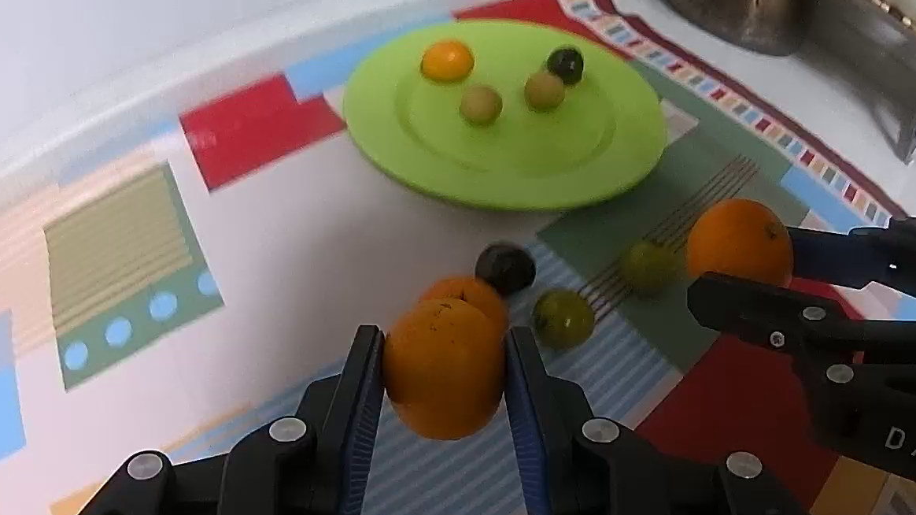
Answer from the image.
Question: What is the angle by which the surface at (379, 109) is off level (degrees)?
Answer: 16 deg.

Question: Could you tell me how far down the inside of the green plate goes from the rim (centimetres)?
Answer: 1.5 cm.

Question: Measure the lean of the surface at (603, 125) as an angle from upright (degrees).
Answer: 75 deg.

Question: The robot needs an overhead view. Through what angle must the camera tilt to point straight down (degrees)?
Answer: 37 deg.

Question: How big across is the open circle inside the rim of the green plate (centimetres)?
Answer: 19.5 cm.

